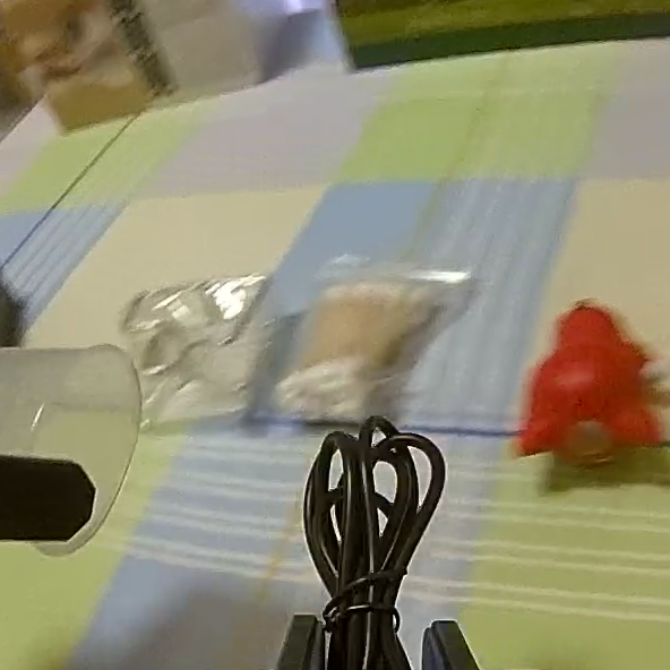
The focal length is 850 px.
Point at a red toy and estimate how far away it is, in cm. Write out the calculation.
Pixel: (586, 397)
Edge pixels: (533, 374), (650, 393)
Apparent size = √((650 − 533)² + (393 − 374)²) = 119 px
Actual size ≈ 4.3 cm
Depth = focal length × actual size ÷ apparent size = 850 × 4.3 ÷ 119 = 30.7 cm
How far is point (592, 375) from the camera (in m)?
0.29
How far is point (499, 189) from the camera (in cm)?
43.6
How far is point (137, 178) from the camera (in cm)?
54.9
